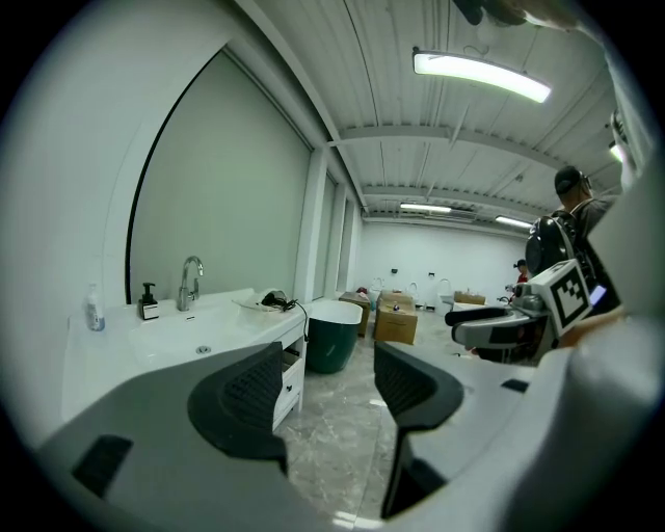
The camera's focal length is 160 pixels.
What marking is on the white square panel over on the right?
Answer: It has a black and white blocky pattern, like a square printed code marker.
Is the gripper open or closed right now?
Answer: The gripper is open, with a clear gap between its two black fingers.
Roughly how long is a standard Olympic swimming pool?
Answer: An Olympic swimming pool is 50 metres long.
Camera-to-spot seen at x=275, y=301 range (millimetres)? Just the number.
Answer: 908
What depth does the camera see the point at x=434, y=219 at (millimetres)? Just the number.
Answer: 4020
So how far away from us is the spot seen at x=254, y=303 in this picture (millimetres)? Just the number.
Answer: 804
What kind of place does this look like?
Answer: It looks like a large white room with a metal ceiling, set up with sinks and a marble-look floor.
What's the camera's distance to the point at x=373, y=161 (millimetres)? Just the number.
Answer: 2488
